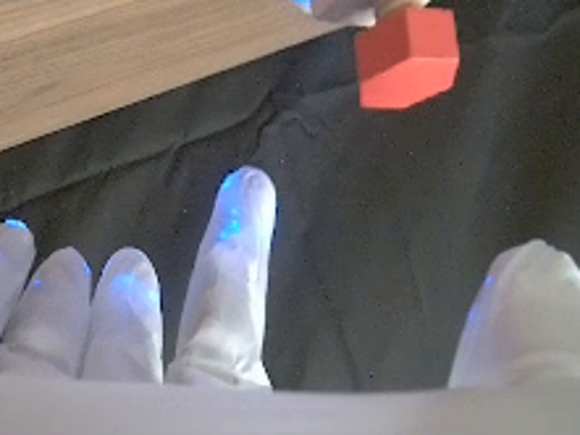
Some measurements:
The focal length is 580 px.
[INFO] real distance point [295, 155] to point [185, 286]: 0.190 m.
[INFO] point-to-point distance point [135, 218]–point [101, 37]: 0.179 m.
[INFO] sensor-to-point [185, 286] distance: 0.597 m.
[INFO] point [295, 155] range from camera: 0.686 m.
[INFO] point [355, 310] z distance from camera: 0.671 m.
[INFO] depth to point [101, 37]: 0.474 m.
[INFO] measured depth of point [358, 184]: 0.708 m.
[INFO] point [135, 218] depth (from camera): 0.593 m.
